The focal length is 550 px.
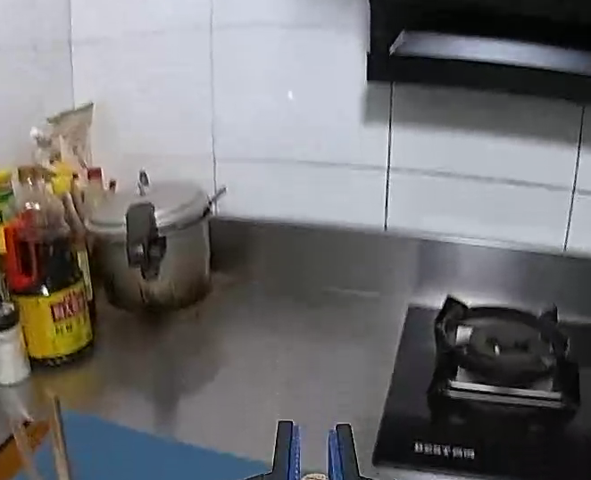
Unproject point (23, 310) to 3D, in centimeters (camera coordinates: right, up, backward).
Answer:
(-38.6, -9.2, -71.0)

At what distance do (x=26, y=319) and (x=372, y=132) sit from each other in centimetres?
63.0

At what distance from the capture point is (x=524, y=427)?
2.004ft

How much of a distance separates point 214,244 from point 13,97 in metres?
0.48

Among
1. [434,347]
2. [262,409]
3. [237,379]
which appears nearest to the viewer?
[262,409]

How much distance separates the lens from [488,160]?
0.89m

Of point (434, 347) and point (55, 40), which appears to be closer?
point (434, 347)

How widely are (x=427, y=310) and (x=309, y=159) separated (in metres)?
0.34

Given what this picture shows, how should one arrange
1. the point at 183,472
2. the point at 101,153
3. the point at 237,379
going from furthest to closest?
the point at 101,153
the point at 237,379
the point at 183,472

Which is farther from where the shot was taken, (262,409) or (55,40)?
(55,40)

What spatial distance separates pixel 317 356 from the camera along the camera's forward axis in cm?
78.4

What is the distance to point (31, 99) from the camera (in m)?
0.95

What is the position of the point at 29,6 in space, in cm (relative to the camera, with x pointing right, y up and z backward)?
(-50.1, 45.5, -89.1)

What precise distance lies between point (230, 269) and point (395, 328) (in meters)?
0.35

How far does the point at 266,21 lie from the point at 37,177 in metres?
0.47

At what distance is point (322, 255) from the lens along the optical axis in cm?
99.9

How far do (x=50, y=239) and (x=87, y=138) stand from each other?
42.6cm

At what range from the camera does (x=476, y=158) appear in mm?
891

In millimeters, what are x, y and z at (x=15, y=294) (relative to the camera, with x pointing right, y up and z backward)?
(-399, -70, -710)

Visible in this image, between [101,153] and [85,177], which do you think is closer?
[85,177]

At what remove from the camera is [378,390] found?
27.54 inches

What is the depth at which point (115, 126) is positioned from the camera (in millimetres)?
1064

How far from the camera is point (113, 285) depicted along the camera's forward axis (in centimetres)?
89.9
